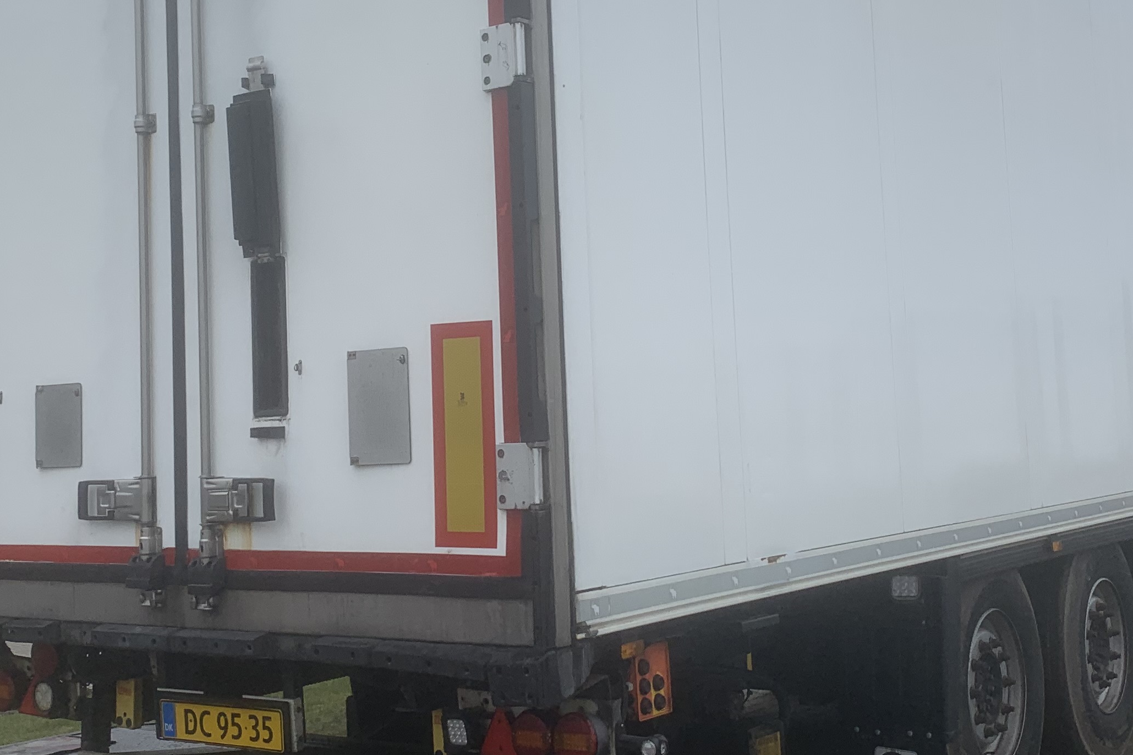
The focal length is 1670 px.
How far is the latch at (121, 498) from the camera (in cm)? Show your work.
Endpoints: (76, 500), (155, 500)
Actual size ≈ 23.1 cm
Size in pixels = 155 - 76 = 79 px
Distance = focal length × actual size / size in pixels = 1670 × 23.1 / 79 = 488.3 cm
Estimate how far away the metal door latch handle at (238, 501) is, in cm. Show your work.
Endpoints: (201, 501), (275, 501)
Actual size ≈ 20.2 cm
Size in pixels = 275 - 201 = 74 px
Distance = focal length × actual size / size in pixels = 1670 × 20.2 / 74 = 455.9 cm
